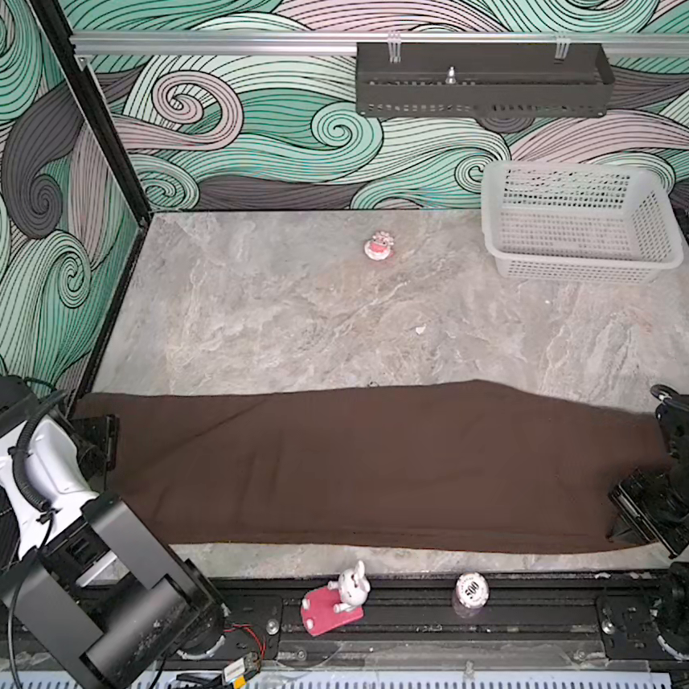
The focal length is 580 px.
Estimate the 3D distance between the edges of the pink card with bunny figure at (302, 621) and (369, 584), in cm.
12.5
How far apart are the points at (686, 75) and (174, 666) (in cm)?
119.9
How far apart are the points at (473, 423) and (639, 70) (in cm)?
68.7
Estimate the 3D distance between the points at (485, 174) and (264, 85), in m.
0.463
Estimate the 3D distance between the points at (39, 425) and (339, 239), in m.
0.729
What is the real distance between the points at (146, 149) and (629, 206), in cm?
99.4
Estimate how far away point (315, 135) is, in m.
1.154
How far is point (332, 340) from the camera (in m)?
1.041
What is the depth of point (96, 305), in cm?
110.5
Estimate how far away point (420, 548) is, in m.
0.809
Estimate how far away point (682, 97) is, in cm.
109.0
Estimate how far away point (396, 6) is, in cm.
95.6
